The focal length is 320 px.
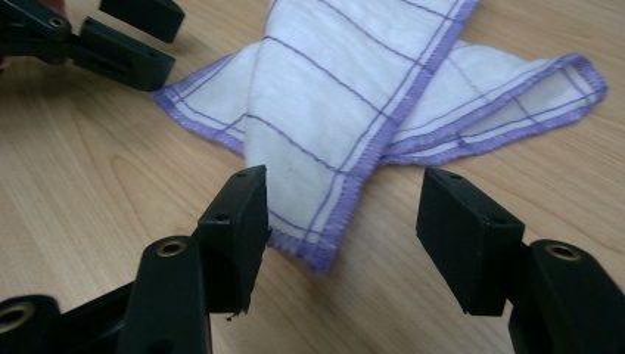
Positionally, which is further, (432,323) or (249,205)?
(432,323)

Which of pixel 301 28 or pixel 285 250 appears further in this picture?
pixel 301 28

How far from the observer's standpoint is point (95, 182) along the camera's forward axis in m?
0.158

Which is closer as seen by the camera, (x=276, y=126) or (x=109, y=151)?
(x=276, y=126)

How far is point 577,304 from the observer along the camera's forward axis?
0.173 ft

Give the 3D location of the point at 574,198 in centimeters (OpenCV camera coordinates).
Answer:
(12.7, 1.1, 15.4)

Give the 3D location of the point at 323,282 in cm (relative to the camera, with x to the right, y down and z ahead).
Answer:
(0.5, 4.3, 13.1)

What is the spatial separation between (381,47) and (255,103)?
8.3 cm

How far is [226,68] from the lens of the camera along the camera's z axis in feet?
0.628

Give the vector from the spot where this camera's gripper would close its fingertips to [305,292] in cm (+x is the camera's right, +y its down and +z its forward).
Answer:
(-1.1, 4.0, 1.6)

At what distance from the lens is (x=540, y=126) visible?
0.175 meters

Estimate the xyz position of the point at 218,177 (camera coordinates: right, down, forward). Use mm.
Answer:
(-46, 1, 160)

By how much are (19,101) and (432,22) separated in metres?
0.250

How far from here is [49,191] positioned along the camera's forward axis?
6.10 inches

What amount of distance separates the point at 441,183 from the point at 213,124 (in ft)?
0.401

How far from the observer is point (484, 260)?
7.1 centimetres

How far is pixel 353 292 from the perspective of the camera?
129 millimetres

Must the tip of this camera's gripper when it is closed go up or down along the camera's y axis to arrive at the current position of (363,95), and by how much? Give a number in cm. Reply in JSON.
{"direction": "up", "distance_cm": 4.7}

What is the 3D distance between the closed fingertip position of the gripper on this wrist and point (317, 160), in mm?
28

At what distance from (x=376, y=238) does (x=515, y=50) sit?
0.175m

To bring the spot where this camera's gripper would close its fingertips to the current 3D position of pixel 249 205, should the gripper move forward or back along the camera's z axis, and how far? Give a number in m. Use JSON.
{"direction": "back", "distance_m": 0.034}

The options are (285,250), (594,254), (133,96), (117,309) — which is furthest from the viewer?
(133,96)

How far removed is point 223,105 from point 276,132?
0.052 m

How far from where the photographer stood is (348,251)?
138 mm

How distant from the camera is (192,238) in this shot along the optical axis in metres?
0.070

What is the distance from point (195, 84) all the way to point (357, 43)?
0.095 m

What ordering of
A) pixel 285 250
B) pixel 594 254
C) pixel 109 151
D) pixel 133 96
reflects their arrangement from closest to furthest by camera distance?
pixel 285 250, pixel 594 254, pixel 109 151, pixel 133 96
